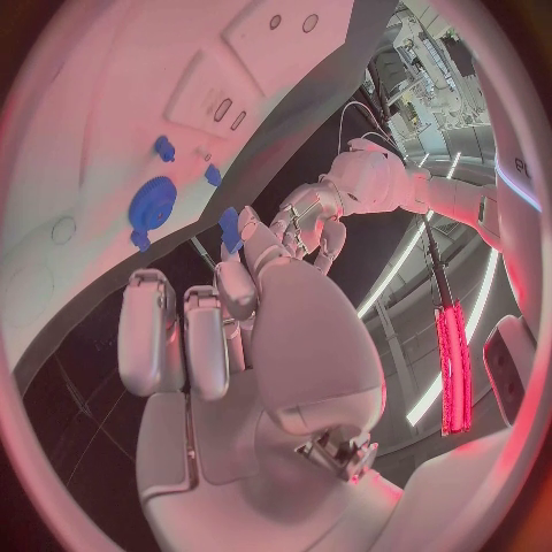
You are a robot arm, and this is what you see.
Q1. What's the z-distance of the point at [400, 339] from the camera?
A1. 206.8 cm

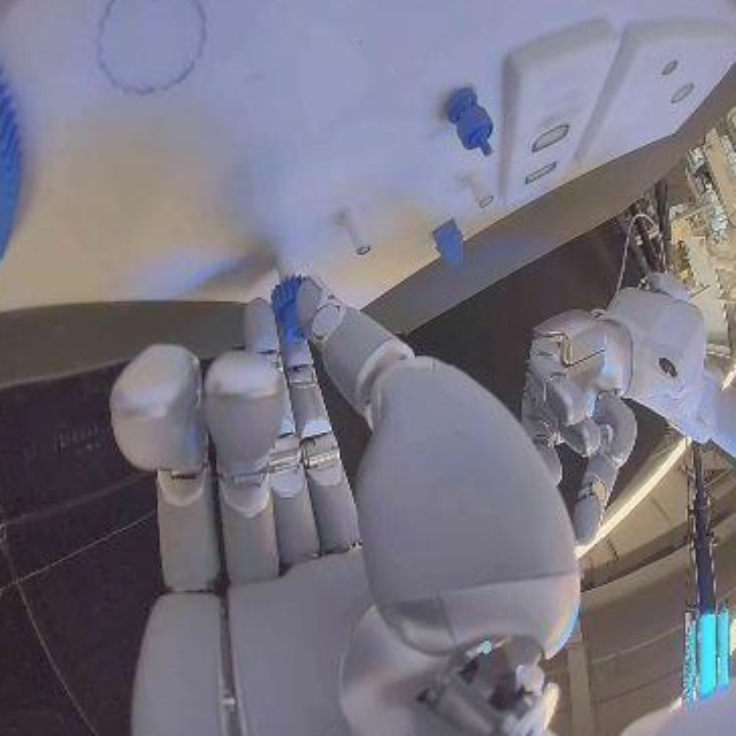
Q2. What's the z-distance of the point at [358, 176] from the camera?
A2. 10.9 cm

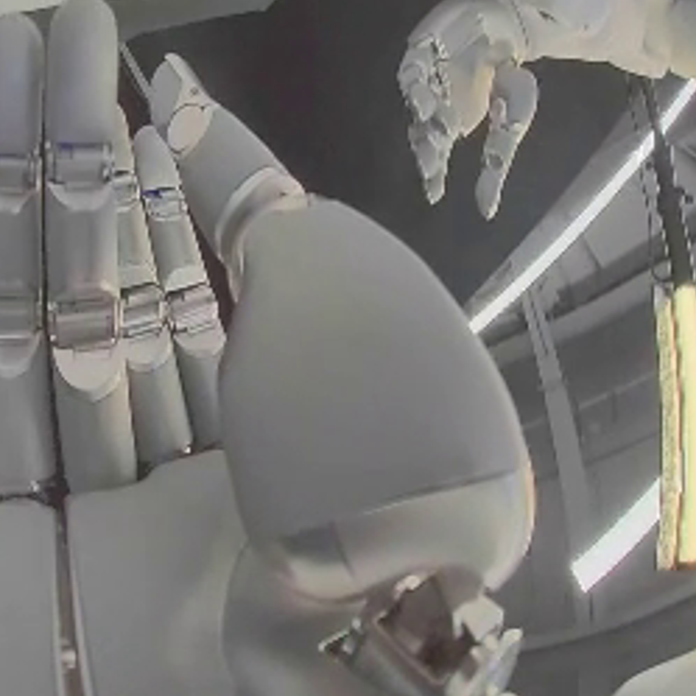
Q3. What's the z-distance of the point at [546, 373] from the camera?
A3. 256.6 cm

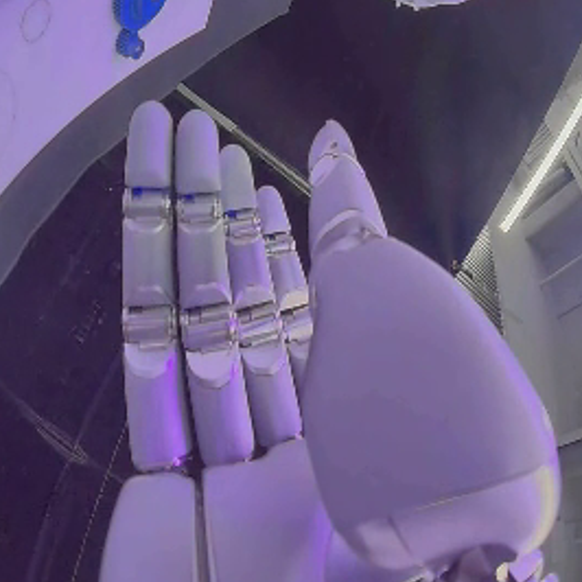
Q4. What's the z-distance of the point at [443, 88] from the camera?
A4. 91.9 cm

